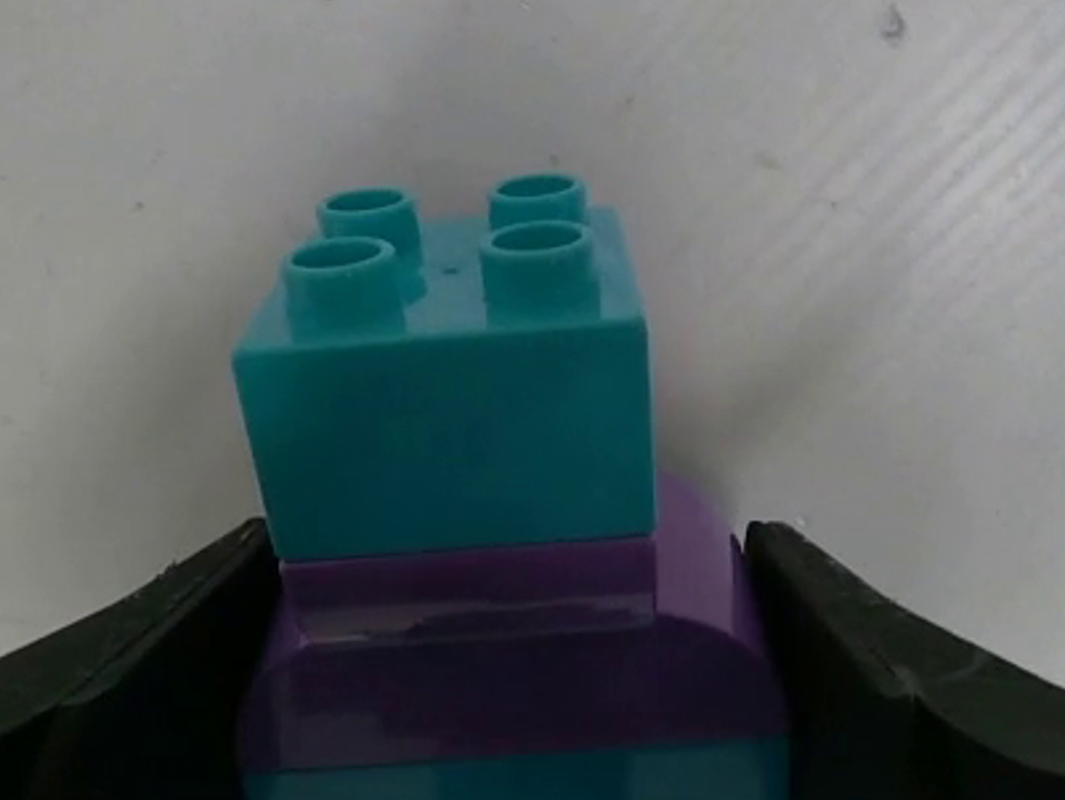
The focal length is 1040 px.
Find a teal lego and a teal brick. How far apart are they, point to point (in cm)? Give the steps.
Teal lego: pixel (439, 373), depth ≈ 9.0 cm
Teal brick: pixel (713, 798), depth ≈ 11.0 cm
Difference in the image plane ≈ 5.1 cm
Depth difference = 11.0 - 9.0 = 2.0 cm
Straight-line distance = √(difference in the image plane² + depth difference²) = √(5.1² + 2.0²) = 5.5 cm
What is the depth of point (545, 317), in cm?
9.1
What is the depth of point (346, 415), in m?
0.092
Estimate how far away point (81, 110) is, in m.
0.127
